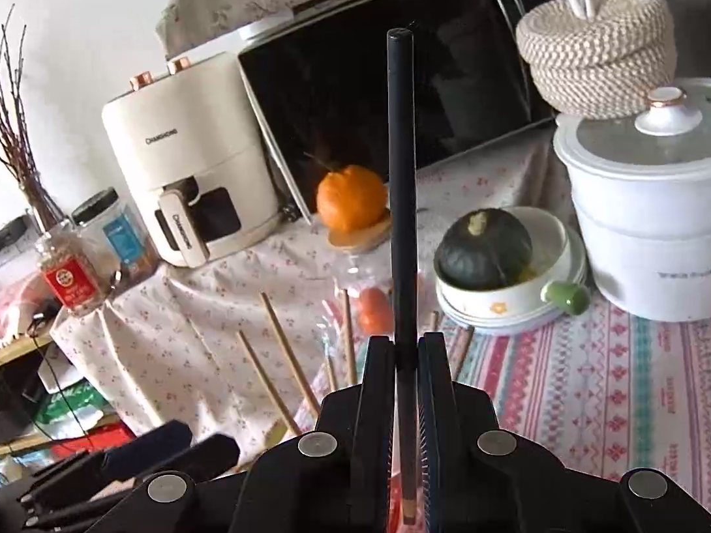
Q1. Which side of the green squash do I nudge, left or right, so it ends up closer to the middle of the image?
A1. right

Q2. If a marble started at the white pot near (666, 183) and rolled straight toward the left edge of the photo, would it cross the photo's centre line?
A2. yes

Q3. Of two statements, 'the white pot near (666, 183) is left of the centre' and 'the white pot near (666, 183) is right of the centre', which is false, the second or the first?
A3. the first

